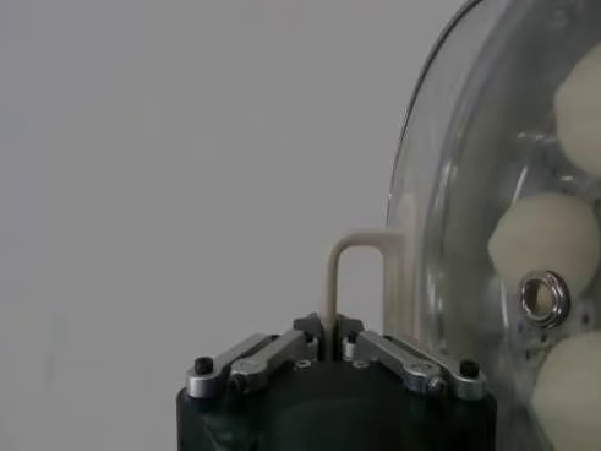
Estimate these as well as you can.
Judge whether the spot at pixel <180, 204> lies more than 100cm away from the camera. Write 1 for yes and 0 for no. 0
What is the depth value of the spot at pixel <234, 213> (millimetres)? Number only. 481
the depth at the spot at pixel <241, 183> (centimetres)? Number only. 48.3
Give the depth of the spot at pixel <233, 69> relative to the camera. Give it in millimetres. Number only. 490
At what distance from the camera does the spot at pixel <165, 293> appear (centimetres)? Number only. 46.9
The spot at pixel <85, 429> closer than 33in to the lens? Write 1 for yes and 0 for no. 1
